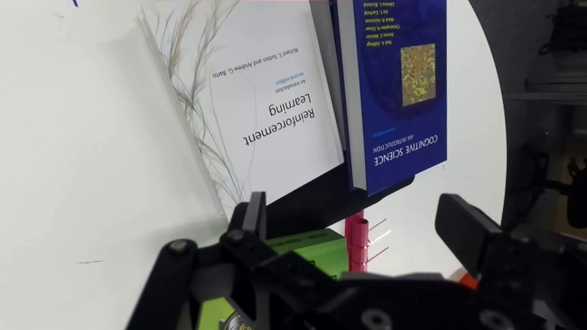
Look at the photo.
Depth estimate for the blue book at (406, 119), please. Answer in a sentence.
The depth of the blue book at (406, 119) is 425 millimetres.

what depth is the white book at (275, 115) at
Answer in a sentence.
The white book at (275, 115) is at a depth of 366 millimetres.

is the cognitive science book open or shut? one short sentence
The cognitive science book is shut.

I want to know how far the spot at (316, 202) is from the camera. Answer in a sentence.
Seen from the camera, the spot at (316, 202) lies at a depth of 475 millimetres.

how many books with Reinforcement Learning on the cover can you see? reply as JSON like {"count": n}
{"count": 1}

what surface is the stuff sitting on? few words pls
a white tabletop with a curved edge

